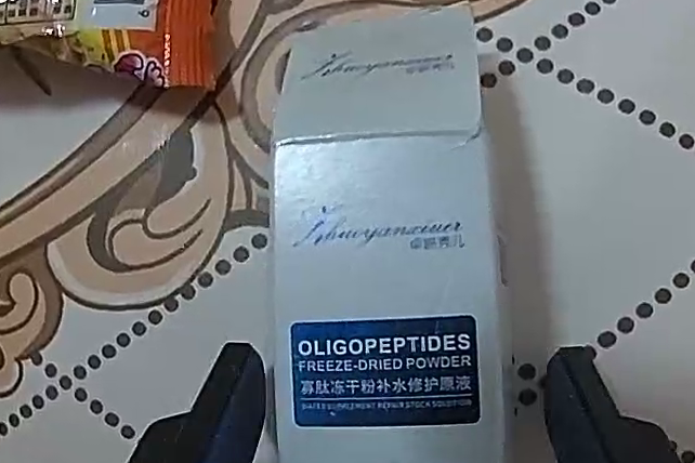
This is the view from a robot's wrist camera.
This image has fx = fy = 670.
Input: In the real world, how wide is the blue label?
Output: 1.7 centimeters
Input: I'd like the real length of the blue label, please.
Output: 3.0 centimeters
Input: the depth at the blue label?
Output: 10.3 centimeters
